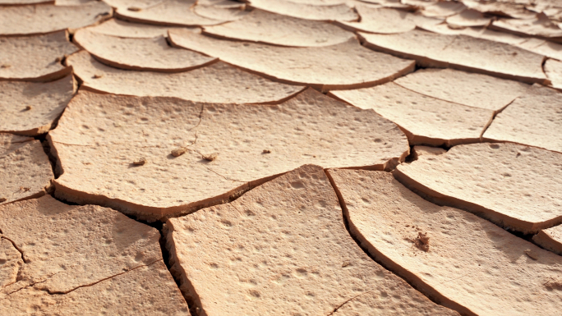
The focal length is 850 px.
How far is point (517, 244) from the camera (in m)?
0.55
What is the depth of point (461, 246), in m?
0.54
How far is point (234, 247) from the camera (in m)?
0.53
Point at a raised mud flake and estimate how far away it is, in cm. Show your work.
Location: (206, 134)
Edges: (61, 158), (401, 134)
Size in the image = √((401 - 61)² + (158 - 134)²) = 341 px
Actual size ≈ 25.0 cm
Depth = focal length × actual size / size in the image = 850 × 25.0 / 341 = 62.3 cm
